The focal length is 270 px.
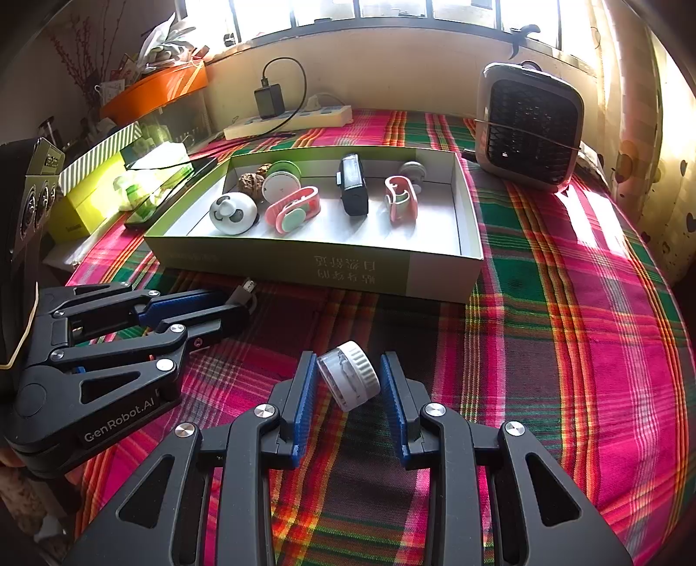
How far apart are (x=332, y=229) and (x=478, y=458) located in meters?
0.175

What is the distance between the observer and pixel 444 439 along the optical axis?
6.4 cm

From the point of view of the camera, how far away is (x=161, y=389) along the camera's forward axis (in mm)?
78

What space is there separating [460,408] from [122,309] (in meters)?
0.185

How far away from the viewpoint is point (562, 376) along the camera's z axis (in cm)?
10.8

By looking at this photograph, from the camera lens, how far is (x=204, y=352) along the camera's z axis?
14.3 cm

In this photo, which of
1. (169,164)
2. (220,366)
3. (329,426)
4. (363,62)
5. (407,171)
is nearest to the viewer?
(329,426)

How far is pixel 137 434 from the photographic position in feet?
0.354

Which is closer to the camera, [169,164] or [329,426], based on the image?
[329,426]

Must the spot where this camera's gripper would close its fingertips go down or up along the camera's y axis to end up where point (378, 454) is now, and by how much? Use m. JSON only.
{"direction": "down", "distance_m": 0.035}

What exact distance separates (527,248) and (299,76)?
0.555 m

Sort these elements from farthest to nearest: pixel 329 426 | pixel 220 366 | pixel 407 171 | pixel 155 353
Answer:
1. pixel 407 171
2. pixel 220 366
3. pixel 329 426
4. pixel 155 353

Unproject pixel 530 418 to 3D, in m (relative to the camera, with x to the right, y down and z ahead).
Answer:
(0.092, 0.063, 0.099)

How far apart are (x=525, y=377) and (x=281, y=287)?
0.155 meters

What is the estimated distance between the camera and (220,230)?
0.204 metres

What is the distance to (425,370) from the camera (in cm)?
12.5

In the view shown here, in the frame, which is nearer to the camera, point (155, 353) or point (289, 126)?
point (155, 353)

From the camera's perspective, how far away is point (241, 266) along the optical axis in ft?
0.542

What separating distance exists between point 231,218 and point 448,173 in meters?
0.198

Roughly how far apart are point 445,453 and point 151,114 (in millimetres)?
659

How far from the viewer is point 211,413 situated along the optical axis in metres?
0.118

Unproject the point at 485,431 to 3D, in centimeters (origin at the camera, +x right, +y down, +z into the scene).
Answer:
(4.5, 4.5, 7.0)

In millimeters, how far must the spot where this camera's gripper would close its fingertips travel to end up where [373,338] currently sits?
21

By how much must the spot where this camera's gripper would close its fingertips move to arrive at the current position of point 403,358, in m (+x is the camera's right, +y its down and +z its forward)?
(0.028, -0.003, 0.002)

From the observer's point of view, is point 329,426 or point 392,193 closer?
point 329,426

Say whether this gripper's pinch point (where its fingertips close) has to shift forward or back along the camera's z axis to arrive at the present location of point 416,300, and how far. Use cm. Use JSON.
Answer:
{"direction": "forward", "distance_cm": 2.2}

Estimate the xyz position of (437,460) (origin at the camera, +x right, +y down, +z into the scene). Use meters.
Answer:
(0.026, 0.047, 0.060)
